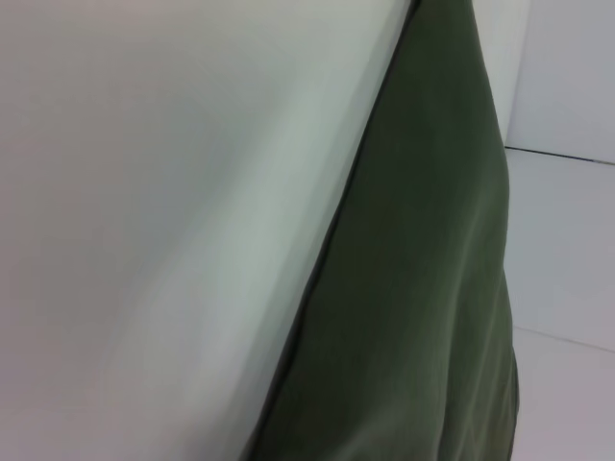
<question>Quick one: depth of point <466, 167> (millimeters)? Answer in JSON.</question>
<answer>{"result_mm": 200}</answer>
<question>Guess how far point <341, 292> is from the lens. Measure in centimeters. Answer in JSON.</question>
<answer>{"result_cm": 18.0}</answer>
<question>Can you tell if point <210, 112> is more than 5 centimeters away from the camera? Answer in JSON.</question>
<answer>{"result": true}</answer>
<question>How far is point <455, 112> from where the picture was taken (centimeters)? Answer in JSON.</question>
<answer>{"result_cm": 21.0}</answer>
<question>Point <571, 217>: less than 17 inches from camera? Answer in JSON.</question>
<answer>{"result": false}</answer>
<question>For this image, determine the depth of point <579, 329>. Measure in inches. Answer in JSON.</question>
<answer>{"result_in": 35.3}</answer>
